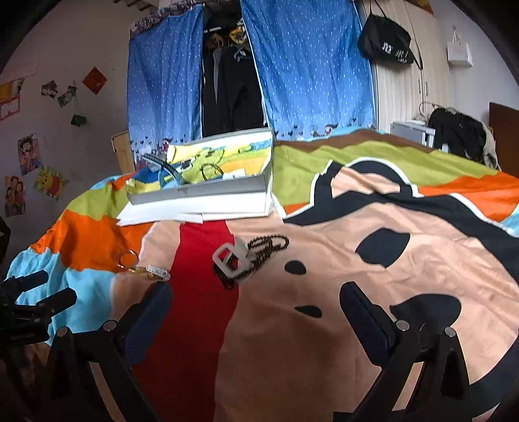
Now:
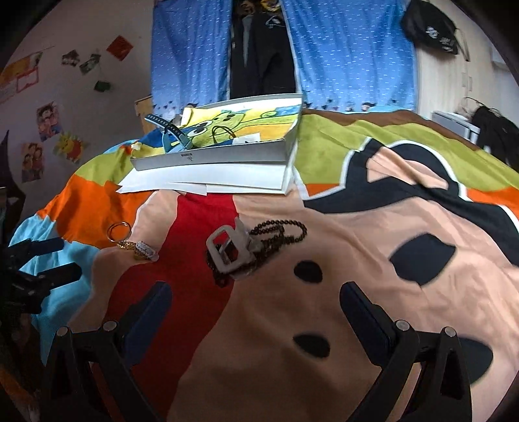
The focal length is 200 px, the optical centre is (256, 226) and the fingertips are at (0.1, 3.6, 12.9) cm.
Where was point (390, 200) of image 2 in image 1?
[351, 209]
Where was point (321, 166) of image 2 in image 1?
[294, 190]
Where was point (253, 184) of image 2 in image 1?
[241, 210]
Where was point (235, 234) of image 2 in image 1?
[234, 248]
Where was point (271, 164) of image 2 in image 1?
[254, 193]
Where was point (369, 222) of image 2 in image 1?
[337, 227]
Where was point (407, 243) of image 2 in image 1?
[367, 237]
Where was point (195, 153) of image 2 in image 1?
[190, 187]
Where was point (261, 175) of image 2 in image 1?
[247, 202]
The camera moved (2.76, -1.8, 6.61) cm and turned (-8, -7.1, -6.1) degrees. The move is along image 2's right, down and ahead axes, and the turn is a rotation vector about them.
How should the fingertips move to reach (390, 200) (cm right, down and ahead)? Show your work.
Same point in image 1: (351, 209)
Lens distortion: too large to triangulate
Depth by eye ≈ 23.9 cm
Right of the camera ≈ 19.3 cm
Down from the camera ≈ -3.7 cm
From the fingertips = (right, down, depth) - fingertips = (19.3, -3.7, 23.9) - (0.1, 3.6, 12.9) = (19.2, -7.3, 11.0) cm
Would closing now pinch that exact spot? no
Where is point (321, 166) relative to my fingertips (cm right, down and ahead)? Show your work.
Same point in image 1: (294, 190)
Lens distortion: small
Corrected for the turn = (294, 190) rotated by (8, 7.1, 6.1) degrees = (328, 164)
Shift in x = 328 - 321 = 7 px, too small to triangulate
Depth by eye ≈ 28.9 cm
Right of the camera ≈ 10.2 cm
Down from the camera ≈ -9.3 cm
From the fingertips = (right, down, depth) - fingertips = (10.2, -9.3, 28.9) - (0.1, 3.6, 12.9) = (10.1, -12.9, 16.0) cm
Would closing now pinch that exact spot? no
